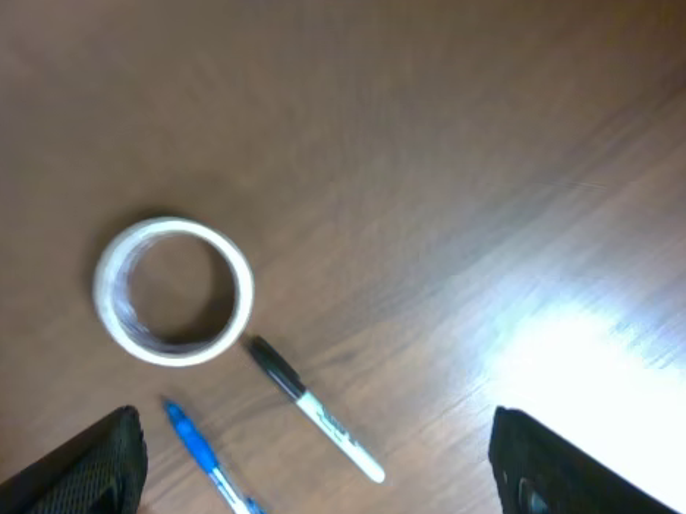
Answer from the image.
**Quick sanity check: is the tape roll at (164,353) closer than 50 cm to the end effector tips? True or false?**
True.

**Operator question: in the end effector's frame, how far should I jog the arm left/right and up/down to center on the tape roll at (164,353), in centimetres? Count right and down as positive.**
-9.9, 10.7

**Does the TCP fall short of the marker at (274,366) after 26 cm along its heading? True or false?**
False.

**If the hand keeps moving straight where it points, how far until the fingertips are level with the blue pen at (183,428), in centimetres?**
16.8

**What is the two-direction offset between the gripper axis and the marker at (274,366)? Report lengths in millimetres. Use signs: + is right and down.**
-32, 128

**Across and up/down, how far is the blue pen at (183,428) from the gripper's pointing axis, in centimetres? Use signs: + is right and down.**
-9.3, 16.5

